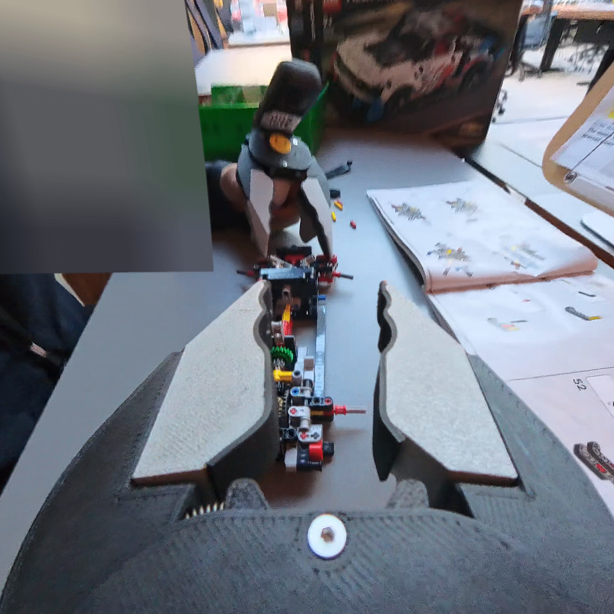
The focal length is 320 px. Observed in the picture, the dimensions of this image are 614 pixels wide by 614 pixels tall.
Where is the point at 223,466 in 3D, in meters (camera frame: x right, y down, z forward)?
(-0.016, 0.032, 0.065)

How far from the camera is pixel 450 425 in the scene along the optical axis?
70mm

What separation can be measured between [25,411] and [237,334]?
0.295 metres

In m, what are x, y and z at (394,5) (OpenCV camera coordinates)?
(0.170, -0.575, 0.619)

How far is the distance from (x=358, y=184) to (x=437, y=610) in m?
0.585

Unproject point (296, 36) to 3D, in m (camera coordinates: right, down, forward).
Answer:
(-0.019, -0.591, 0.721)

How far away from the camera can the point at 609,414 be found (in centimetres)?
21.3

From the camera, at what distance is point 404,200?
19.56 inches

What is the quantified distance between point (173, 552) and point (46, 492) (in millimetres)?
255

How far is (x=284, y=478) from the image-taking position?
217mm

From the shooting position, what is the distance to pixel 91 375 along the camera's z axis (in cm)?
30.1

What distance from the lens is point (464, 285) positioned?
333 millimetres

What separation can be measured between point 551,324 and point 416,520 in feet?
0.987

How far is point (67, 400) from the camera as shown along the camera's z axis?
0.928 ft

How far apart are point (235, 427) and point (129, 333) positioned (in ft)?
1.021

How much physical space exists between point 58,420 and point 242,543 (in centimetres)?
29.6

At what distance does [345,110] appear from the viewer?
77.8cm

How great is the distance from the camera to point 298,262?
35.8cm
